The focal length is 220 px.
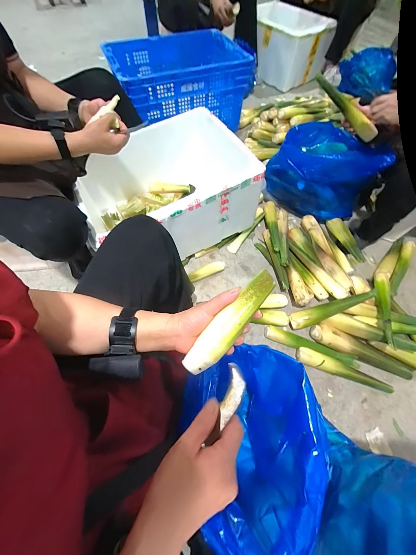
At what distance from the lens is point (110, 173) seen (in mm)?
876

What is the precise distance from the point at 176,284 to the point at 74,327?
22.4 cm

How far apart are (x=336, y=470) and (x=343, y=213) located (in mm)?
938

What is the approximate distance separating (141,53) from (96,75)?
22.07 inches

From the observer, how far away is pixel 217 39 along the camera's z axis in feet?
3.520

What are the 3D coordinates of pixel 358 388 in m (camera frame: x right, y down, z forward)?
(0.502, 0.369, 0.740)

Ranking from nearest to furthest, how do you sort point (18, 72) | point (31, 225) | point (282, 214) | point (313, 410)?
point (313, 410), point (31, 225), point (18, 72), point (282, 214)

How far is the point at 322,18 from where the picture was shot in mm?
1459

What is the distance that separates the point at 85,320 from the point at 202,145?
2.866 ft

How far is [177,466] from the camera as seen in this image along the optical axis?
8.33 inches

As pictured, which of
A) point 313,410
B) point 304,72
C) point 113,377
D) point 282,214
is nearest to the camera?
point 113,377

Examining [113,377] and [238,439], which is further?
[113,377]

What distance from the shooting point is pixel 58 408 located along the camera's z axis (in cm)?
20.3

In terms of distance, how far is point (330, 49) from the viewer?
1.521 metres

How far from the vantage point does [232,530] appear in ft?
1.187

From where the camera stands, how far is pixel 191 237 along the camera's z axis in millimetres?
825

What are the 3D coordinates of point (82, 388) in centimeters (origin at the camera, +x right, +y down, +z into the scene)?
(-16.7, 14.8, 29.6)

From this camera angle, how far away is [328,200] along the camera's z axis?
0.961 meters

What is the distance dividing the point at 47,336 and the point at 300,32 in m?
2.257

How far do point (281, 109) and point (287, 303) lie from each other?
1.059m

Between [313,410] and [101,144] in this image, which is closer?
[313,410]

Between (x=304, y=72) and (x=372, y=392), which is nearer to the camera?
(x=372, y=392)

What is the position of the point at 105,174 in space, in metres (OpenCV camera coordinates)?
(-0.401, -0.405, 0.871)
